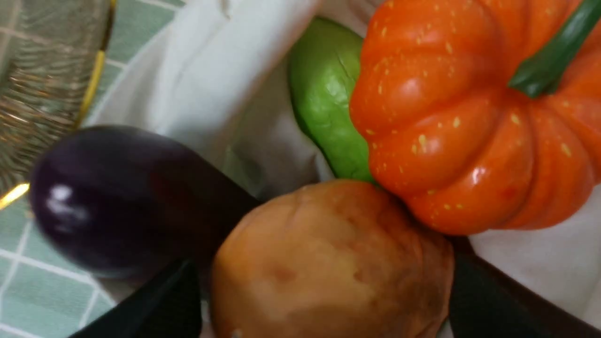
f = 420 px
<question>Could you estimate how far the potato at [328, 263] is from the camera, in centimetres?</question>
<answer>9.9</answer>
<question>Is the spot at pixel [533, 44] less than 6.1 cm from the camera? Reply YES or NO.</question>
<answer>NO</answer>
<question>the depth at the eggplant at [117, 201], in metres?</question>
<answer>0.112</answer>
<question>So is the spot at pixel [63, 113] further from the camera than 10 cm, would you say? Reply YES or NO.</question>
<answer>YES</answer>
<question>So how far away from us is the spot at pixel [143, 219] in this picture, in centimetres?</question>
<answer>11.5</answer>
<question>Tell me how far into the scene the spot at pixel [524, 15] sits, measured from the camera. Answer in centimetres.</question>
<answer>11.2</answer>
